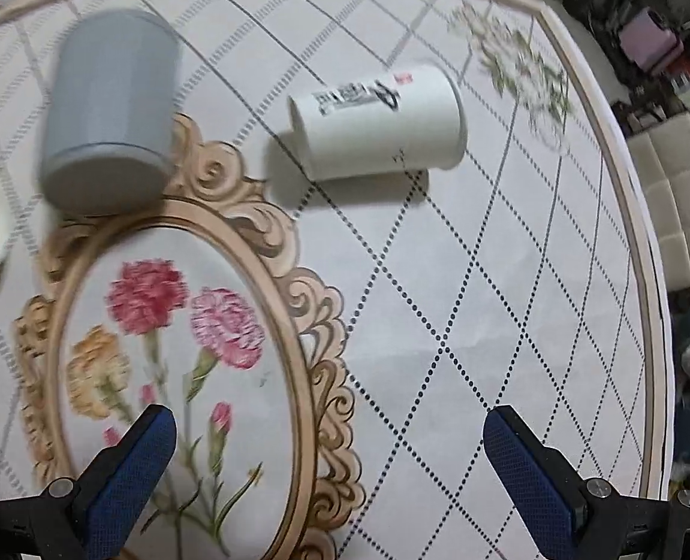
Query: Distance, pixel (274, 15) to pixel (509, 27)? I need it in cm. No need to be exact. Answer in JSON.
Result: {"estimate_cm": 26}
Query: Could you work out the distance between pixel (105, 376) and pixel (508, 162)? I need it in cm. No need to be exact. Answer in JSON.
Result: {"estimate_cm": 32}
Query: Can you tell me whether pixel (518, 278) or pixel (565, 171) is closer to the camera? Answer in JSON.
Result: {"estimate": "pixel (518, 278)"}
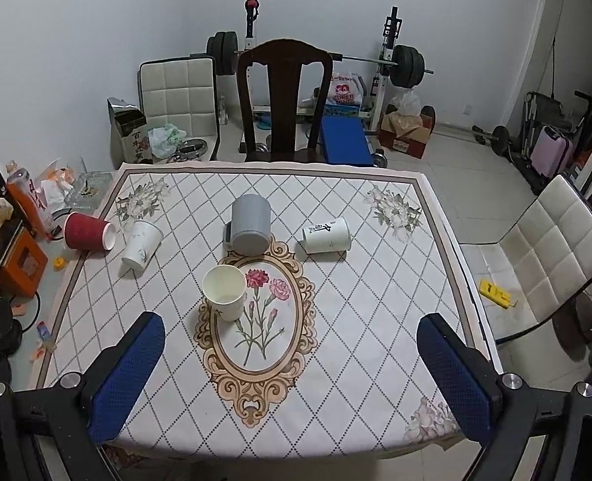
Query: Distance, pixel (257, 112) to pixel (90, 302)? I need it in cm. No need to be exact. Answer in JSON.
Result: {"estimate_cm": 214}
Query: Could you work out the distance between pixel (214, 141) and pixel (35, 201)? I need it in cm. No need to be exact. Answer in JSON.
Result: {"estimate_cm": 99}
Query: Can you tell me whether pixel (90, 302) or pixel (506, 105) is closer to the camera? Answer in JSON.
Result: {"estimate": "pixel (90, 302)"}
